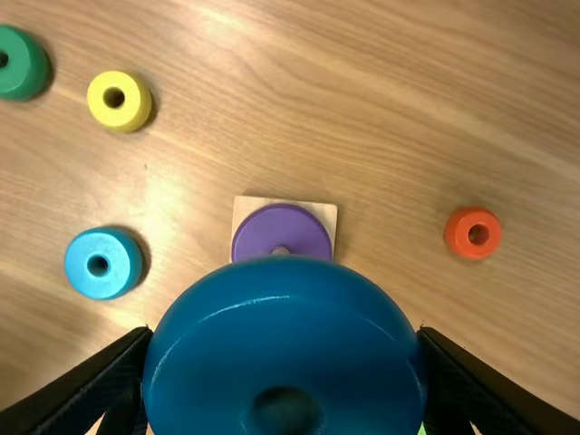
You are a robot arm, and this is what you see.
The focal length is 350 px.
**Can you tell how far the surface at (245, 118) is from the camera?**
29.6 cm

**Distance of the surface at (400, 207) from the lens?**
30.1 cm

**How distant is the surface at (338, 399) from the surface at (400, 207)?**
24.5 cm

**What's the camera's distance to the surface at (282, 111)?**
29.5 cm

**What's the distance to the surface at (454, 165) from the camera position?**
29.7 cm

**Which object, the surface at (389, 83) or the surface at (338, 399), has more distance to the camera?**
The surface at (389, 83)

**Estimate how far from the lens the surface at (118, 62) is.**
29.2 cm

